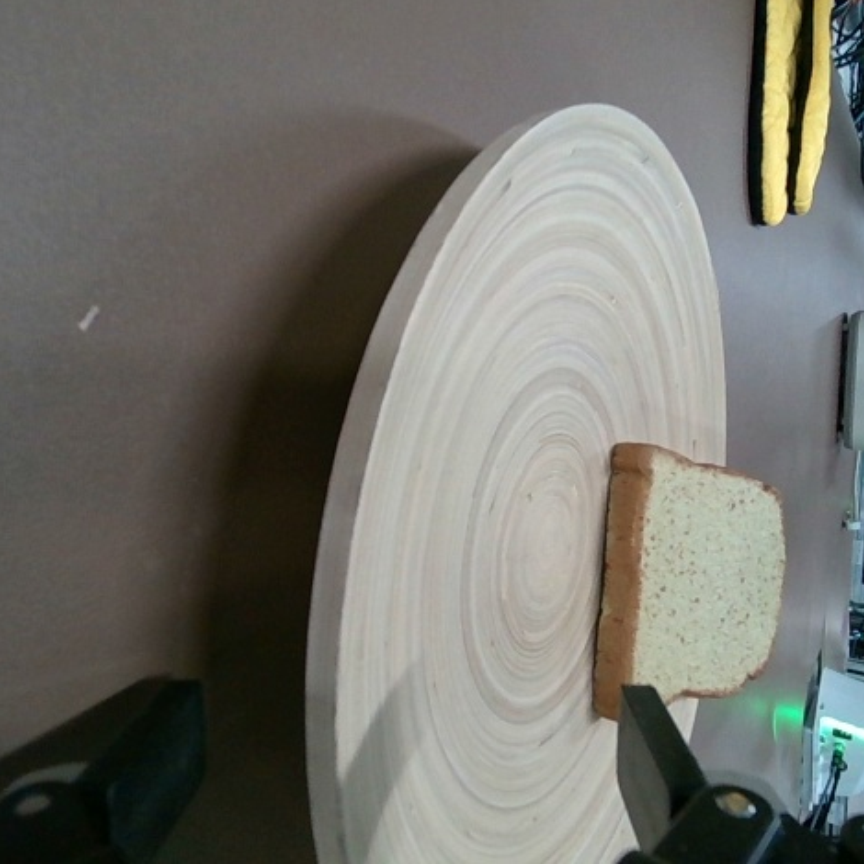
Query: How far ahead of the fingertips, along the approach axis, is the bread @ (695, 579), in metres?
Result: 0.164 metres
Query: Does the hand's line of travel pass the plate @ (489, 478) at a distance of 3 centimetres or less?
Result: nope
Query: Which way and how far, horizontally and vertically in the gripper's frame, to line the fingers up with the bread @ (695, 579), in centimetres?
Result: right: 12.0 centimetres and down: 2.1 centimetres
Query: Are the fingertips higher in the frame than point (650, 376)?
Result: nope
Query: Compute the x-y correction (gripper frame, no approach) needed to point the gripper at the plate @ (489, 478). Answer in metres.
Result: right: 0.020 metres and up: 0.041 metres
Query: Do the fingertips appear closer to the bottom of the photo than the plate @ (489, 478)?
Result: yep
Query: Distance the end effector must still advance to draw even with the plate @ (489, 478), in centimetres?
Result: 6.8 centimetres
